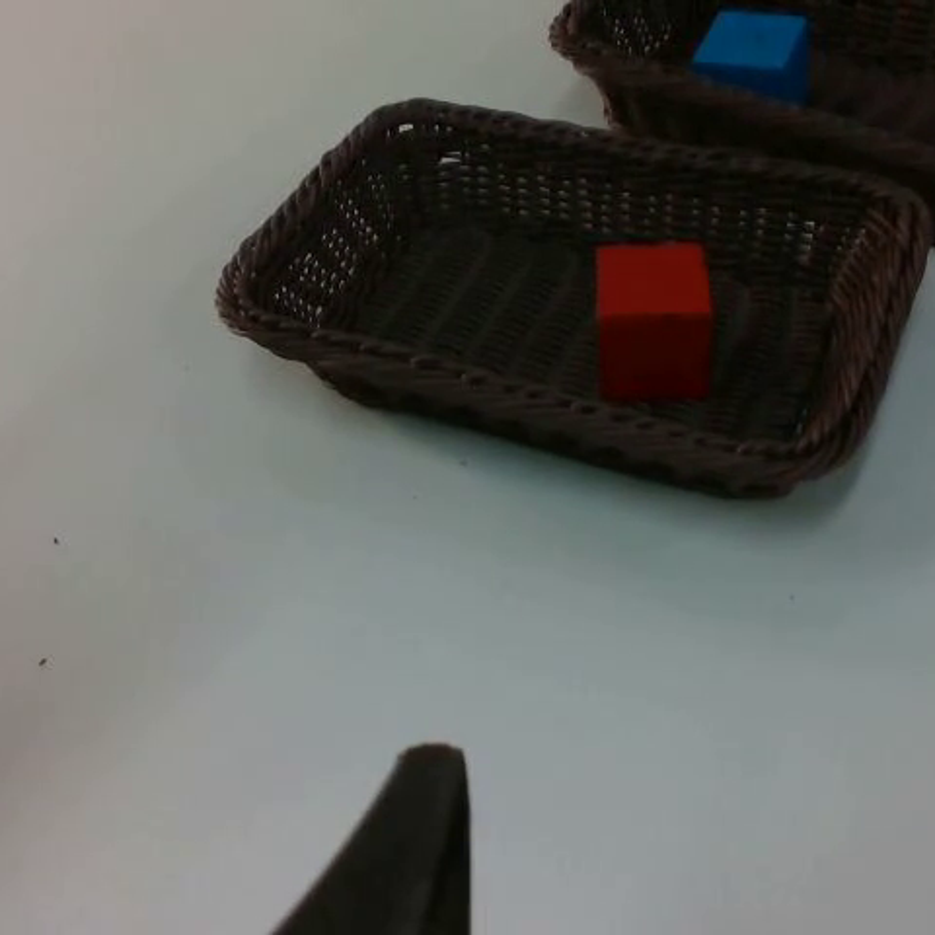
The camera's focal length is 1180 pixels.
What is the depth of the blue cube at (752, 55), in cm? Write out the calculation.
Real span ~ 5.8 cm
Opposite edges: (698, 52), (807, 60)
Span in the image = sqrt((807 - 698)**2 + (60 - 52)**2) = 109 px
Distance = focal length * real span / span in the image = 1180 * 5.8 / 109 = 62.8 cm
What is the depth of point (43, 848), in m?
0.422
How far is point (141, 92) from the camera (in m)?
0.771
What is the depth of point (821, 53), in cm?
72.1
